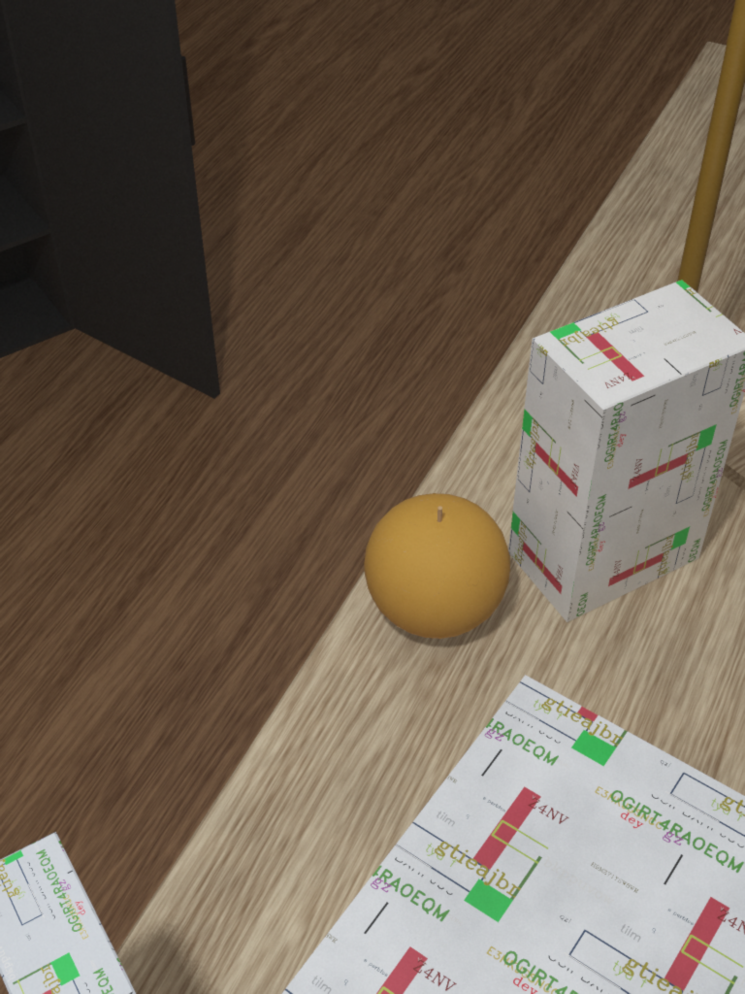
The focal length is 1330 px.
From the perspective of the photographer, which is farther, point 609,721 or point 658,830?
point 609,721

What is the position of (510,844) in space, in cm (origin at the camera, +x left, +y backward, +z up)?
(-7.0, -67.6, -17.6)

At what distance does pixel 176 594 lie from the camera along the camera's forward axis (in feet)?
5.77

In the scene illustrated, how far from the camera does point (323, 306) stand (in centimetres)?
216.7

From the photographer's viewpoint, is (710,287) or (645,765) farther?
(710,287)

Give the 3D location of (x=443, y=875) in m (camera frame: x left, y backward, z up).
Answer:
(-0.036, -0.665, -0.189)

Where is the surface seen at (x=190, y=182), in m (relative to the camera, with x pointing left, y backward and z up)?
(0.237, -1.736, 0.411)

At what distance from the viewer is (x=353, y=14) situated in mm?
2834

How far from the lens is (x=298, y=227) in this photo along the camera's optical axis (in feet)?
7.59

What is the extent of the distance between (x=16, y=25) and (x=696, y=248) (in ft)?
4.15

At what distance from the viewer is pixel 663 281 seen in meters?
0.99

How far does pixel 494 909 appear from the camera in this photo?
652mm

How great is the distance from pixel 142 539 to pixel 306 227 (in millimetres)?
745

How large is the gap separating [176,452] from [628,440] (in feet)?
4.36

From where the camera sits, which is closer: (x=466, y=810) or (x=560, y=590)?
(x=466, y=810)

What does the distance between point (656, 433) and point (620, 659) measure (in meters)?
0.14

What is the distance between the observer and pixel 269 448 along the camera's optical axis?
1.94 meters

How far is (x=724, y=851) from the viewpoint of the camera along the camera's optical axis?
2.208ft

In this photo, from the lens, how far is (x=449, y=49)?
273.3 centimetres

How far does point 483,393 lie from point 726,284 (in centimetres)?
22.1

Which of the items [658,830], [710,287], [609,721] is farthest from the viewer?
[710,287]

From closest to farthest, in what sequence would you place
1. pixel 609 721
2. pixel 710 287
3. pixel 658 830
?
pixel 658 830 → pixel 609 721 → pixel 710 287

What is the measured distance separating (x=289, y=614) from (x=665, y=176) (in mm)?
848
